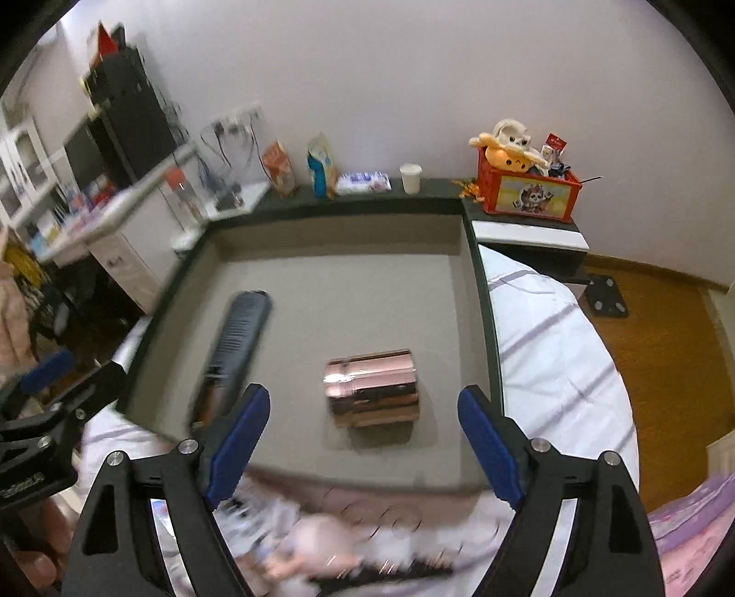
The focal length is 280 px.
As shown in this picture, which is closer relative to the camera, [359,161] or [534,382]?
[534,382]

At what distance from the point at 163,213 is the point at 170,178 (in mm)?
151

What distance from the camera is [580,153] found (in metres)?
0.704

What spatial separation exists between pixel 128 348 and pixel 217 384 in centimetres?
18.8

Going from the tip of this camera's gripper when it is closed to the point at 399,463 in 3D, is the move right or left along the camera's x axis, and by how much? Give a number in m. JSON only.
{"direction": "right", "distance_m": 0.023}

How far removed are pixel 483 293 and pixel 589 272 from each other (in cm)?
141.8

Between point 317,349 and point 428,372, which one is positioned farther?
point 317,349

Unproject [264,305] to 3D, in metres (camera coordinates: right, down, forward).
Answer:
(-0.089, -0.009, 0.248)

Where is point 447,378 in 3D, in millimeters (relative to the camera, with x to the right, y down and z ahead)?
(62, 46, 197)

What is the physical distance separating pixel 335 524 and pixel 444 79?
1.060m

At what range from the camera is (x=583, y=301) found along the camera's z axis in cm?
101.0

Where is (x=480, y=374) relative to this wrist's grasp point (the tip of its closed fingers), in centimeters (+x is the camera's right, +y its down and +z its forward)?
(7.6, 0.3, 4.3)

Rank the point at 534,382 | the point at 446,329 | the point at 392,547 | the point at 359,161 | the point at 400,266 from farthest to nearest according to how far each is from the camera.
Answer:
1. the point at 359,161
2. the point at 400,266
3. the point at 446,329
4. the point at 534,382
5. the point at 392,547

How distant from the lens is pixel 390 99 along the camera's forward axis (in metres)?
0.745

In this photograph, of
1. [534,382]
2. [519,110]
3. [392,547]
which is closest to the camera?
[392,547]

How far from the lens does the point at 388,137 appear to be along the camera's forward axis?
866 millimetres

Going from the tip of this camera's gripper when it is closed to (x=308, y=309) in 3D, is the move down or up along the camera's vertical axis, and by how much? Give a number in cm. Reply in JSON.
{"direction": "up", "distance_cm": 4.1}

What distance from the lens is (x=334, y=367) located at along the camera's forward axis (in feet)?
0.546

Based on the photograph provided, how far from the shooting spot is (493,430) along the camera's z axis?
0.078 m

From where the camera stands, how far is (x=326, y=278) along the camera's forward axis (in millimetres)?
272

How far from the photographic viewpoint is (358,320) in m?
0.238

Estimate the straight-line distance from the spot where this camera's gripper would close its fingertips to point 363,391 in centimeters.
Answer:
2.7

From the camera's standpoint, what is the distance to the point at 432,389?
0.194m

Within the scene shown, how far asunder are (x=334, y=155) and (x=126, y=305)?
5.230 feet

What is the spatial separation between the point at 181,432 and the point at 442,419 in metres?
0.214

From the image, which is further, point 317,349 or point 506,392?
point 317,349

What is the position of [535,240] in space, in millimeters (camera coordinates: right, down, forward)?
(514, -221, 709)
